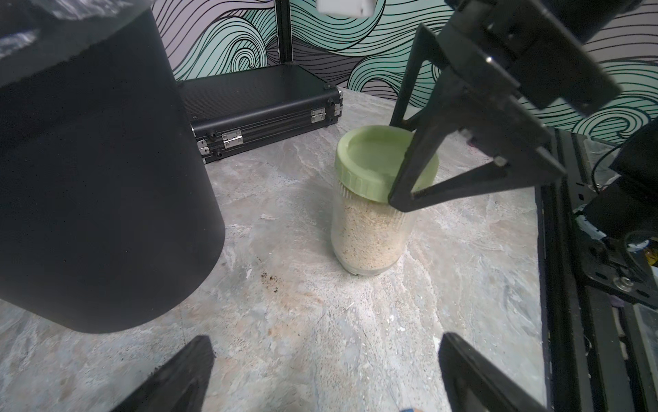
1. Is your hand currently to the left of the lid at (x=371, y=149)? Answer yes or no.
yes
2. If the robot picked up the jar and carried it over to the lid, would it move up or down in the image?
up
3. Judging by the photo, is the jar left of the gripper fingertips or right of them?
right
